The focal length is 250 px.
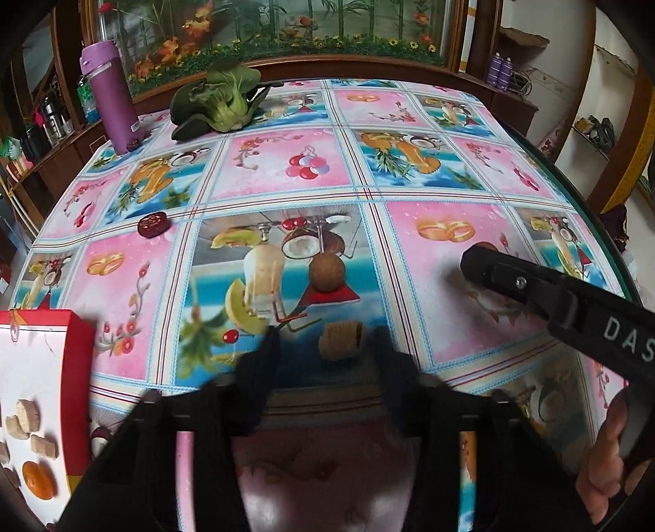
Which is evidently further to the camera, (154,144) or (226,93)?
(154,144)

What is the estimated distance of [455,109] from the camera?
338 millimetres

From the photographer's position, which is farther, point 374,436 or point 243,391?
point 374,436

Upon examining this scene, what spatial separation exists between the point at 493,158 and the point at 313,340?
32.2 centimetres

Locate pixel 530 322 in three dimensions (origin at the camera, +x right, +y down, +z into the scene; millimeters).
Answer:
(144, 37, 130)

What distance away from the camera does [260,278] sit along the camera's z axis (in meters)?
0.15

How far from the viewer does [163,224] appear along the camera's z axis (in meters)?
0.17

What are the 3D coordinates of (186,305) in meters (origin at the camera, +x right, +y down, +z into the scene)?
(-0.086, 0.022, 0.139)

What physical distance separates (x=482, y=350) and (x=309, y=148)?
0.771 feet

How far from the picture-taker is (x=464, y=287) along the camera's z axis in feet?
0.48

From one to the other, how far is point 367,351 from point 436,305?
52mm

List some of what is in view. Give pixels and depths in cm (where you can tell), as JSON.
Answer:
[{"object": "dark red fruit", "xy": [152, 224], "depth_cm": 16.1}, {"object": "red box", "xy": [76, 368]}, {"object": "round brown fruit", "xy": [326, 273], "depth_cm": 13.3}, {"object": "bench", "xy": [409, 107], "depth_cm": 32.9}]

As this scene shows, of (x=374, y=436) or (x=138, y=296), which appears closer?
(x=374, y=436)

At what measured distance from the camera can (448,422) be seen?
0.185ft

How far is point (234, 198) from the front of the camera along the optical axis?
0.19m

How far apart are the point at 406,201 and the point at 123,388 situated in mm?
244

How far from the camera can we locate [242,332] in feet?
0.43

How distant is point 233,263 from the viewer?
15.7 centimetres
